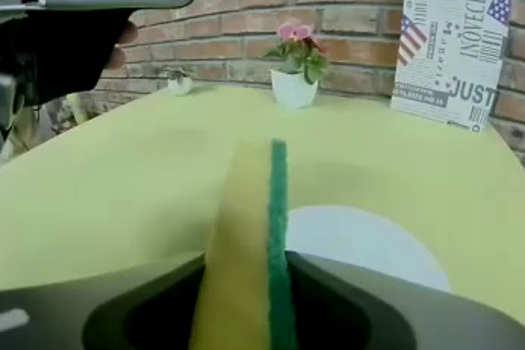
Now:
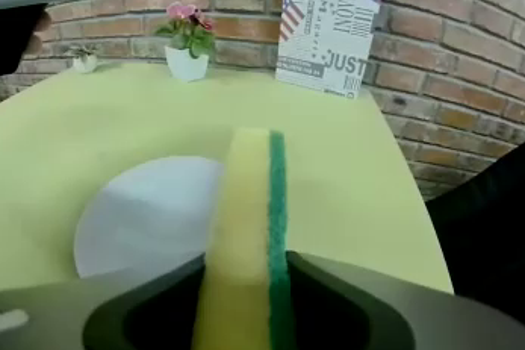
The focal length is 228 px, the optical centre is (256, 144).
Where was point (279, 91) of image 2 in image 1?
[394, 121]
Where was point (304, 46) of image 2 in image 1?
[426, 72]
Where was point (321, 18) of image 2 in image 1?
[446, 42]
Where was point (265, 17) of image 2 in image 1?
[378, 39]
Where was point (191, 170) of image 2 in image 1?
[345, 224]
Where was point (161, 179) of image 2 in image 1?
[310, 235]
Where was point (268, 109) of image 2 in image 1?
[397, 145]
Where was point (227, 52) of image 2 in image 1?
[333, 77]
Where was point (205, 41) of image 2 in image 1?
[319, 65]
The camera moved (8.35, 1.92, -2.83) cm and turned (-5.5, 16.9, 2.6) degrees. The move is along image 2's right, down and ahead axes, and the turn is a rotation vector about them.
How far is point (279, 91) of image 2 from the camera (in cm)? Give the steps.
Match in image 1: (394, 121)
Lens distortion: too large to triangulate
Estimated depth ≈ 41.9 cm
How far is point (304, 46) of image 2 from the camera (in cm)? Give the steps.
Match in image 1: (426, 72)
Lens distortion: too large to triangulate
Estimated depth ≈ 40.6 cm
